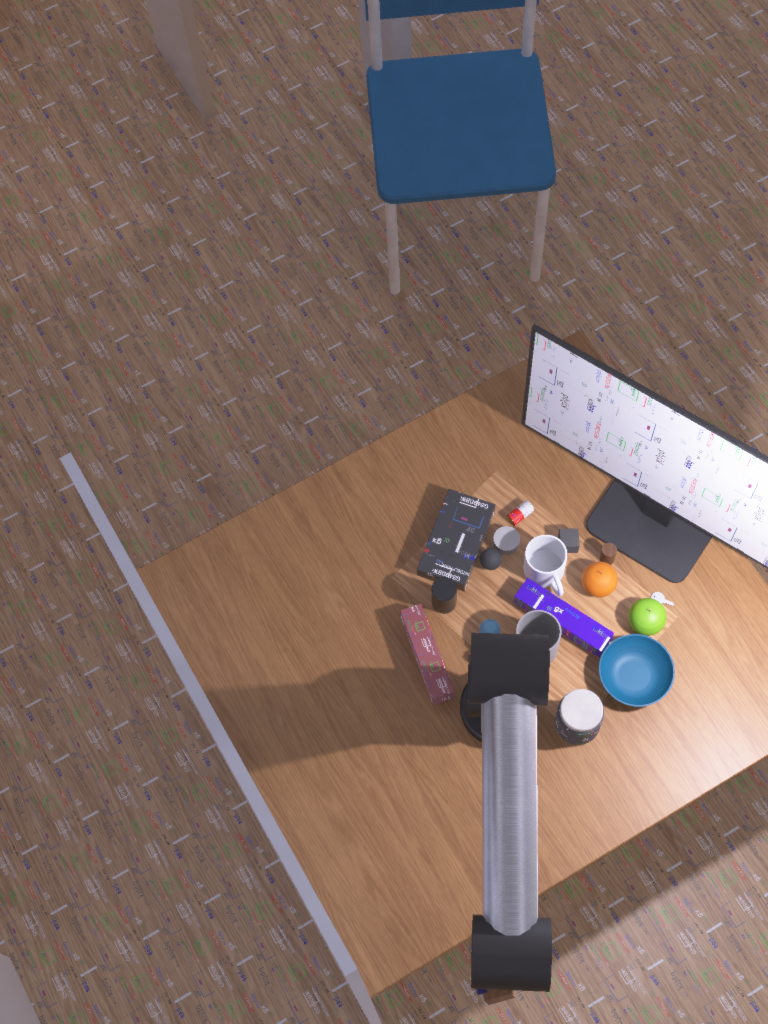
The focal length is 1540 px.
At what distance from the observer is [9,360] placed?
4.14m

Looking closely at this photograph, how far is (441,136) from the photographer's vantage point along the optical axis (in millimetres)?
3820

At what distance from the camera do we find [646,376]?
4.06 m

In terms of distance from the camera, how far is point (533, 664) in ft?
7.62

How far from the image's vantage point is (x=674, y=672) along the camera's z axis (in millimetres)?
2851

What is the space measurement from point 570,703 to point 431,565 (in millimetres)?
388

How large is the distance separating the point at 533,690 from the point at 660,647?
619 millimetres

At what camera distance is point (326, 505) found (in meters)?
3.05

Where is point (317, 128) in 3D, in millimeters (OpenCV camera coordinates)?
(-189, -1092, 4399)

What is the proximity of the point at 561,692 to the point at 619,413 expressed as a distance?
548 millimetres

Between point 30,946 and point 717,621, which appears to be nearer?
point 717,621

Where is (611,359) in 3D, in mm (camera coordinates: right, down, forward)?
(601, -403, 4082)

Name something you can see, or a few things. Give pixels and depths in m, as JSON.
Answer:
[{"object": "cap", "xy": [506, 540], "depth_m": 2.981}, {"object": "box", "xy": [456, 538], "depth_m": 2.973}]

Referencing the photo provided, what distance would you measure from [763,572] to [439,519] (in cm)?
119.8

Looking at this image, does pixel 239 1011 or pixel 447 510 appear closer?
pixel 447 510

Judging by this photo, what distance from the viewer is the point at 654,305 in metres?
4.14

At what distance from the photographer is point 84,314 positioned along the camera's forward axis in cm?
419.0
